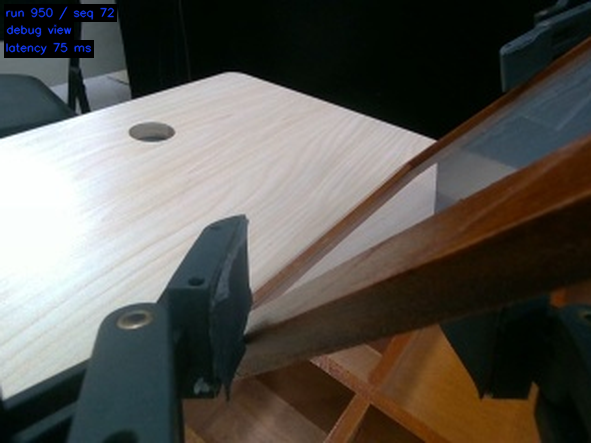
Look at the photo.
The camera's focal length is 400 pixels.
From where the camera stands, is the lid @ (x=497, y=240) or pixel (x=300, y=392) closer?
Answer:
The lid @ (x=497, y=240)
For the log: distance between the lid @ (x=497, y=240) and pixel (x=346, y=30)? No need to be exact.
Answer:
108 centimetres
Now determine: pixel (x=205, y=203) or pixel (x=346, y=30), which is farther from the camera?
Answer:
Pixel (x=346, y=30)
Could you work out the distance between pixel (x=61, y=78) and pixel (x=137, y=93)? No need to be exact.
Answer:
48 centimetres
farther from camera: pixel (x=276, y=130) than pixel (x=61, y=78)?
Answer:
No
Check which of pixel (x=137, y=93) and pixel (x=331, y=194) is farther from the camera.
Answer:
Pixel (x=137, y=93)
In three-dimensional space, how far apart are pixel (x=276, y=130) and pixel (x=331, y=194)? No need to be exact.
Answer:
15 centimetres
